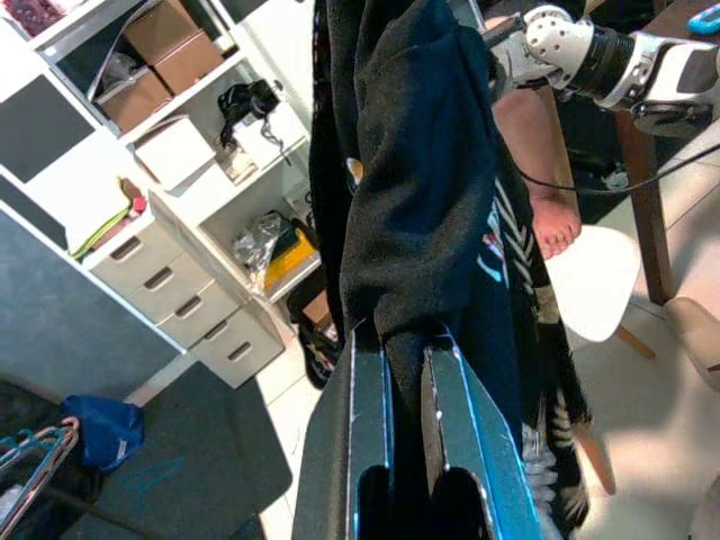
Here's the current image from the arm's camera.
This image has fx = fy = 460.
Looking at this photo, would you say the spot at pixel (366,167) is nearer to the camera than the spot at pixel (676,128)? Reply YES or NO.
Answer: YES.
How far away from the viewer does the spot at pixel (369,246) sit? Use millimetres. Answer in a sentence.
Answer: Relative to the camera, the spot at pixel (369,246) sits at a depth of 100mm.
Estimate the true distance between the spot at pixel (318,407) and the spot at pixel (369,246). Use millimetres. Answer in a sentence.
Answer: The distance of the spot at pixel (318,407) from the spot at pixel (369,246) is about 36mm.
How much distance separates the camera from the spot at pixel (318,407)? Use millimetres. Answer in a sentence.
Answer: Relative to the camera, the spot at pixel (318,407) sits at a depth of 80mm.
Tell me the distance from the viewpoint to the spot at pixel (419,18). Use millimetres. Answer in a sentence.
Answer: Looking through the camera, the spot at pixel (419,18) is about 111mm away.
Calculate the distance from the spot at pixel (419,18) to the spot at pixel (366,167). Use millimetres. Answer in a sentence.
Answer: Measured in 3D, the distance from the spot at pixel (419,18) to the spot at pixel (366,167) is 38mm.
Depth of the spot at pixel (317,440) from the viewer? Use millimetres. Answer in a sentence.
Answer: Seen from the camera, the spot at pixel (317,440) lies at a depth of 73mm.
